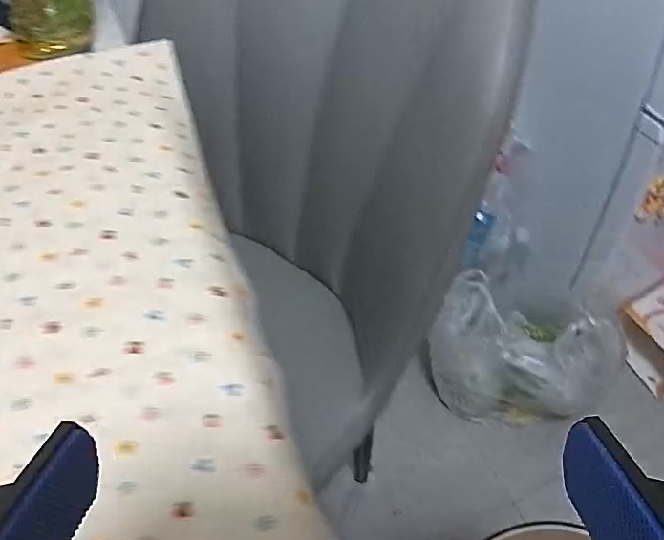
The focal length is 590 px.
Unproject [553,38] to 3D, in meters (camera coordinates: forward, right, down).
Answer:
(0.955, 0.403, -0.418)

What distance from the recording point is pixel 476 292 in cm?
100.1

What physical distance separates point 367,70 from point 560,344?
0.620 metres

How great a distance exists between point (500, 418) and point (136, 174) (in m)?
0.914

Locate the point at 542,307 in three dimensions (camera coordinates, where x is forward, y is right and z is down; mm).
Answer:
(1030, 385, 69)

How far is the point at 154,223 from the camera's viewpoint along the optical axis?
0.337 meters

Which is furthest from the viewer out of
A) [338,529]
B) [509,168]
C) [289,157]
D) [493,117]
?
[509,168]

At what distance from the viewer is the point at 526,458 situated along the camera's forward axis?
103.5 centimetres

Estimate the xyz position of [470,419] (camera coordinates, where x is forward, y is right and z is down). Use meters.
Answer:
(1.094, 0.268, 0.289)

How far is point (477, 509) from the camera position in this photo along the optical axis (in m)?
0.960

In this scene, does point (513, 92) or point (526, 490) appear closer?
point (513, 92)

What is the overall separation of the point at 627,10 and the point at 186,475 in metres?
0.918

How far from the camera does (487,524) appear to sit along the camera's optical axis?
36.96 inches

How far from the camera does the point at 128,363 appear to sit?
26.3cm

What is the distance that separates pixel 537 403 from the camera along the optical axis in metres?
1.011

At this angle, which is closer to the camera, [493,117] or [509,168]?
[493,117]

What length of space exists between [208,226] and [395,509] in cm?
77.5

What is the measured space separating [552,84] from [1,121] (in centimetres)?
92.7

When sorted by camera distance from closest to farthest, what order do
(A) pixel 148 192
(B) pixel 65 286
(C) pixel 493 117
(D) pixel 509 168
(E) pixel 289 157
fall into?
(B) pixel 65 286 < (A) pixel 148 192 < (C) pixel 493 117 < (E) pixel 289 157 < (D) pixel 509 168

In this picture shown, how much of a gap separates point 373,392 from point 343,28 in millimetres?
387

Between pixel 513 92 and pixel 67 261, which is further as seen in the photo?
pixel 513 92

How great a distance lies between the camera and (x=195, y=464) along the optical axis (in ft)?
0.756

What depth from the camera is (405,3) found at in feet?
1.718
